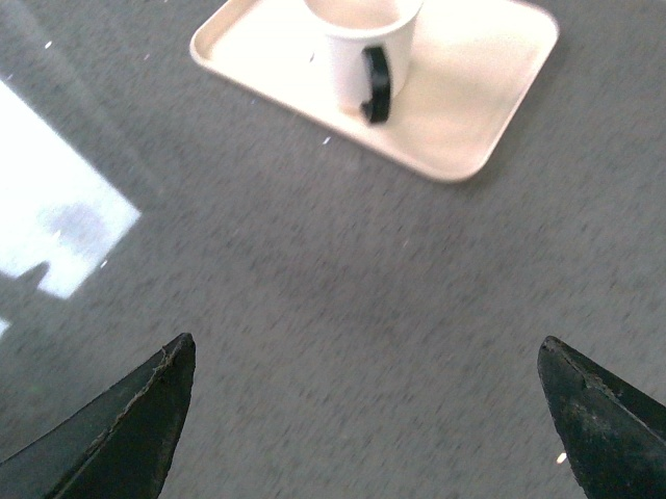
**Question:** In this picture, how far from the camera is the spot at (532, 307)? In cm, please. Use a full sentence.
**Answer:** The camera is separated from the spot at (532, 307) by 29.9 centimeters.

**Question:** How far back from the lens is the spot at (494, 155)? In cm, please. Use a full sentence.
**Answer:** The spot at (494, 155) appears at a camera distance of 35.1 centimeters.

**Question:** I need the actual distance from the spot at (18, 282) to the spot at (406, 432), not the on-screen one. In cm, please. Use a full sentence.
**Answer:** The 3D distance between the spot at (18, 282) and the spot at (406, 432) comes to 31.2 centimeters.

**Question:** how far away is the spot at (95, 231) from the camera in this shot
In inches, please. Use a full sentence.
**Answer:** The depth of the spot at (95, 231) is 13.2 inches.

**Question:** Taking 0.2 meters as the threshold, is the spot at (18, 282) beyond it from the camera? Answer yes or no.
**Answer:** Yes

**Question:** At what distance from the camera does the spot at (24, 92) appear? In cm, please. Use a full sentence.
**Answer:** Relative to the camera, the spot at (24, 92) sits at a depth of 39.7 centimeters.

